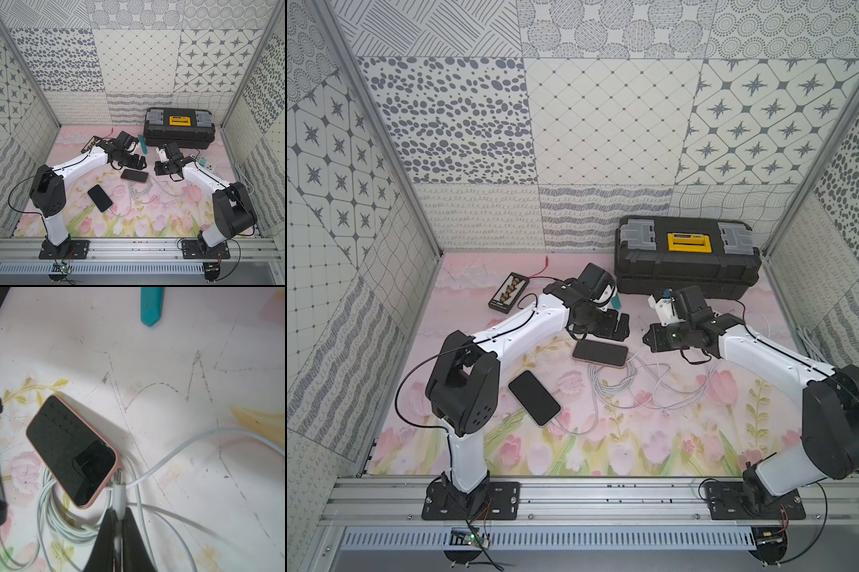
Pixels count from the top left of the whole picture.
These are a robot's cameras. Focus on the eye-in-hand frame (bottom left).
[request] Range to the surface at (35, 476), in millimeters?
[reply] 230 millimeters
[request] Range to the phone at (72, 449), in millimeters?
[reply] 186 millimeters
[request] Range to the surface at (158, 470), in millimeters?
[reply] 187 millimeters
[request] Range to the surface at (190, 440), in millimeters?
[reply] 179 millimeters
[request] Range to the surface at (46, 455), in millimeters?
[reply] 195 millimeters
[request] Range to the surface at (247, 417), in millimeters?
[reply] 171 millimeters
